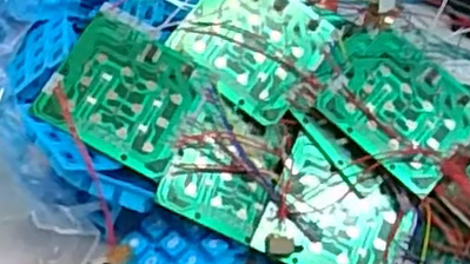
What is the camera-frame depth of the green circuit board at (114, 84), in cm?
39.6
